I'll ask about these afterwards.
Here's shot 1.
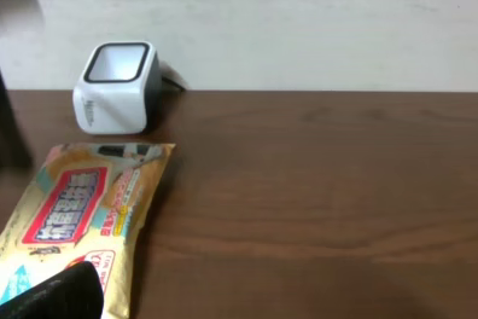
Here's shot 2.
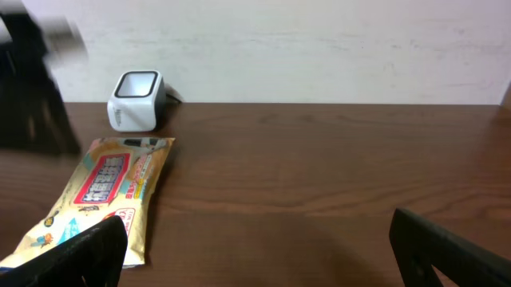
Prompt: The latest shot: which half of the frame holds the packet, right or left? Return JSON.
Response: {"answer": "left"}

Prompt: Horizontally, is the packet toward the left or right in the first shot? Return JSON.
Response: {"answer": "left"}

